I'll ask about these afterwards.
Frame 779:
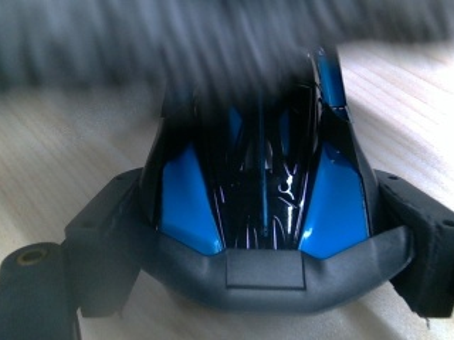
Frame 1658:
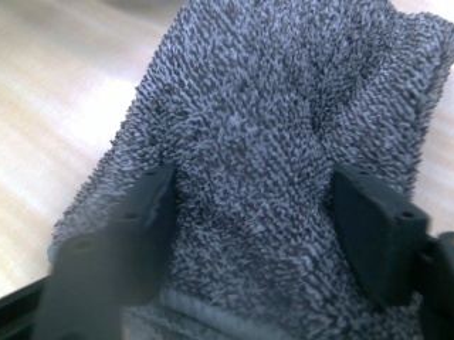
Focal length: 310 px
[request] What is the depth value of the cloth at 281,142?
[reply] 9.2 centimeters
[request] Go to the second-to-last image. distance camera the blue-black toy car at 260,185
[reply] 7.1 centimeters
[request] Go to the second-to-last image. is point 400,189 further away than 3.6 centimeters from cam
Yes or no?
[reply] yes
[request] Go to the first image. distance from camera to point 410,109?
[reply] 13.2 centimeters
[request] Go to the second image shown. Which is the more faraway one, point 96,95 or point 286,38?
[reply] point 96,95
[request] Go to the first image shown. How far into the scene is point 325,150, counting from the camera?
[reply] 7.8 centimeters
